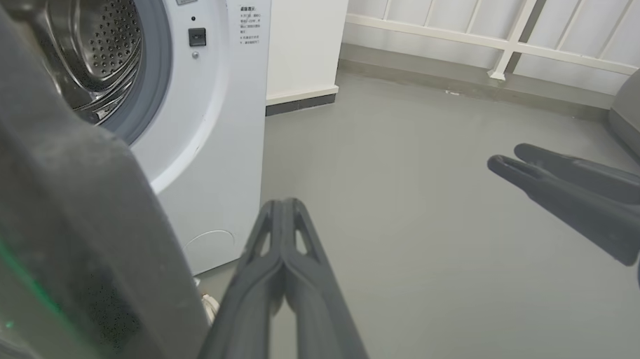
Prompt: is the spot at pixel (224, 40) nearer to camera compared to the spot at pixel (413, 40)
Write 1 for yes and 0 for no.
Response: 1

Prompt: The spot at pixel (320, 54): less than 770 mm from camera? Write 1 for yes and 0 for no.
Response: 0

Prompt: Camera-to-spot at pixel (493, 309) range, in mm? No need to be exact. Digits only.
Response: 745

Prompt: Work out whether the spot at pixel (288, 142) or the spot at pixel (261, 72) is the more distant one.
Response: spot at pixel (288, 142)

Prompt: Depth of the spot at pixel (412, 80) from the viewer, in mm? No need to be exact. Digits only.
Response: 1793

Prompt: Calculate the distance from the spot at pixel (224, 40) to the spot at pixel (412, 80). Answer in mm. No need to be exact. Digits only.
Response: 1510

